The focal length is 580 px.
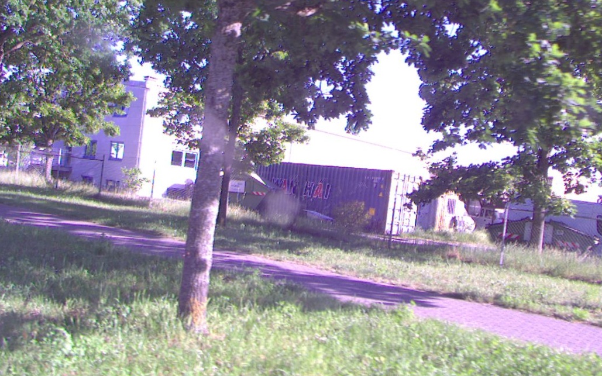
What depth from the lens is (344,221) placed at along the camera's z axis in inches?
774

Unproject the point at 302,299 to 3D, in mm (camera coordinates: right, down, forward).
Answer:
(30, 1296, 6951)

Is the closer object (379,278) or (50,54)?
(379,278)

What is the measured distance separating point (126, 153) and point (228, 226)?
22.4m

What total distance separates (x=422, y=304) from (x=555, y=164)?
975cm

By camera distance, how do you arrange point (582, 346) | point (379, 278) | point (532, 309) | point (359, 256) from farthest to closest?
point (359, 256)
point (379, 278)
point (532, 309)
point (582, 346)

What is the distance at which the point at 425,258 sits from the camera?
45.6 ft

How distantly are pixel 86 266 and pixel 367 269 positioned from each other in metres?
4.68

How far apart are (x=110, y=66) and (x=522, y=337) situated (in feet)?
65.6

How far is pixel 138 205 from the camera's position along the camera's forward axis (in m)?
22.5

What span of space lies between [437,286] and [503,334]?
2.94 metres

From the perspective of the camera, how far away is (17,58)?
25.0 m

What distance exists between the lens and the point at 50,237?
10396 mm

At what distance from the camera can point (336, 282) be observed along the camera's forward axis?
900cm

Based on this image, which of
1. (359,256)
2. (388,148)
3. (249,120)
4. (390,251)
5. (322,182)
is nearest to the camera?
(359,256)

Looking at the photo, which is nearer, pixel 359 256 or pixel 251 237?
pixel 359 256

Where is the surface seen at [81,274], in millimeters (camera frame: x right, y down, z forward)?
(-2765, 1065, 7531)

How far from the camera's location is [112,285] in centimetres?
711

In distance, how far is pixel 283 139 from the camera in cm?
2169

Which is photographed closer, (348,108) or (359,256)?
(348,108)

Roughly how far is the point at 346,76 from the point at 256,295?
10.2ft

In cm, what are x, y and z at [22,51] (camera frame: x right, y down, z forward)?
(-1100, -521, 2425)

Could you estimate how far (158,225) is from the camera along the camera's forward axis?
14.9m
